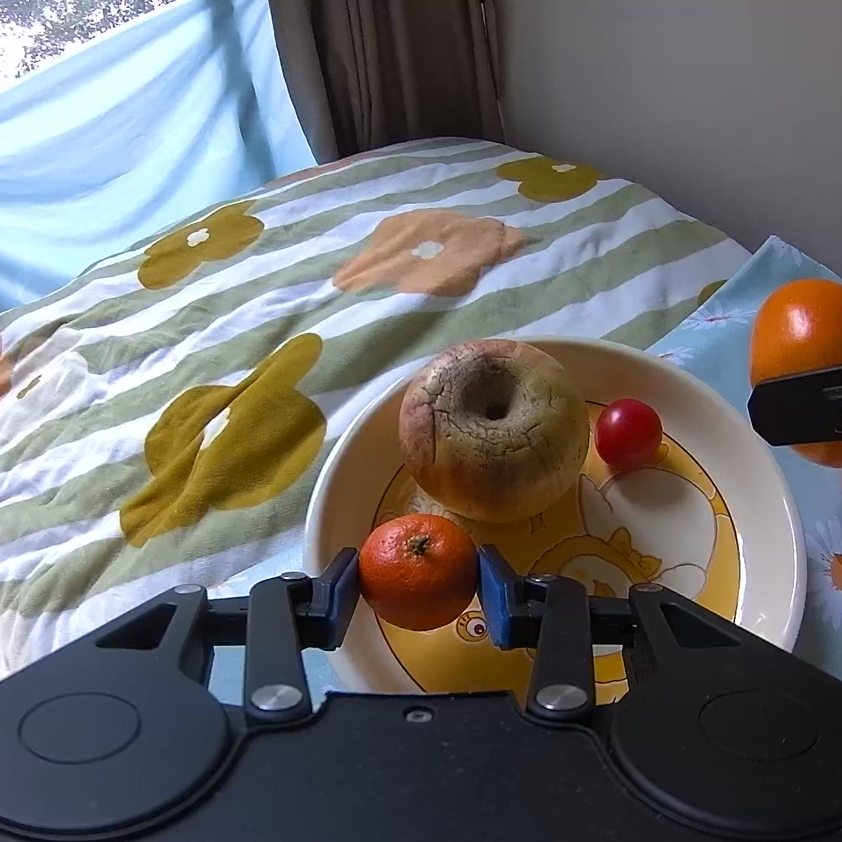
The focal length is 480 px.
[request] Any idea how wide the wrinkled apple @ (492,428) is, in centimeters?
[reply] ~6.9 cm
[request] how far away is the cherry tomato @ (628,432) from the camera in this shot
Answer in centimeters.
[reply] ~19.4 cm
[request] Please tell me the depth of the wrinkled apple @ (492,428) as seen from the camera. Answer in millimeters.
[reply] ~163 mm
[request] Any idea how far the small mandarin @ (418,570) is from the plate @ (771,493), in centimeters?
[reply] ~15.2 cm
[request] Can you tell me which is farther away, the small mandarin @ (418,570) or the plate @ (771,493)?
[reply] The plate
